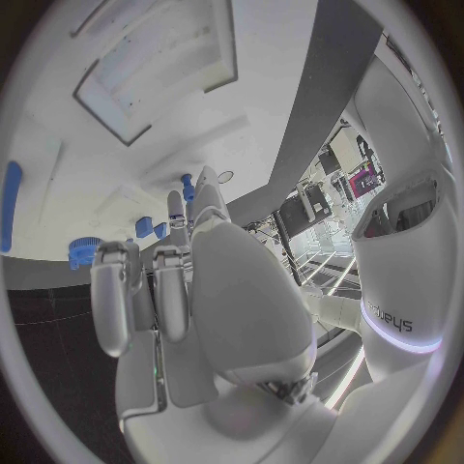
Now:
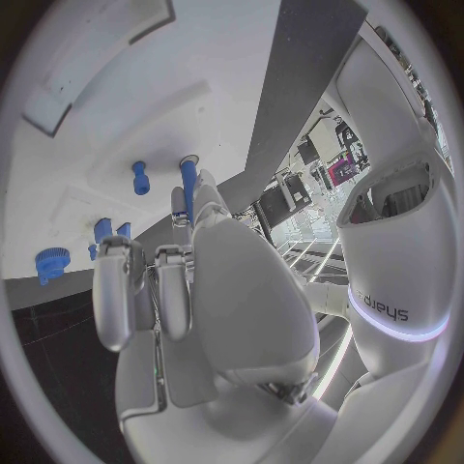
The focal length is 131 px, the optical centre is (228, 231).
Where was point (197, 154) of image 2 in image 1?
[232, 170]
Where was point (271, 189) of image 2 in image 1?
[291, 199]
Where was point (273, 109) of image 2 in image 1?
[296, 133]
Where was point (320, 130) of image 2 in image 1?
[341, 140]
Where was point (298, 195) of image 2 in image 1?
[318, 206]
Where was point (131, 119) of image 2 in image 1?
[187, 142]
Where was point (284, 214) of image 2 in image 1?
[304, 224]
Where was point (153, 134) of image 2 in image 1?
[201, 154]
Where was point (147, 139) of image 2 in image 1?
[196, 157]
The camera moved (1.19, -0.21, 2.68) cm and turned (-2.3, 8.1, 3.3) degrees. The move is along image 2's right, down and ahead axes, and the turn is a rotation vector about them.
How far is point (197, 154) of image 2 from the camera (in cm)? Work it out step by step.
Match in image 1: (232, 170)
Lens distortion: too large to triangulate
Depth by eye ≈ 12.7 cm
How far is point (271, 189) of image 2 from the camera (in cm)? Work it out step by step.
Match in image 1: (291, 199)
Lens distortion: too large to triangulate
Depth by eye ≈ 136.0 cm
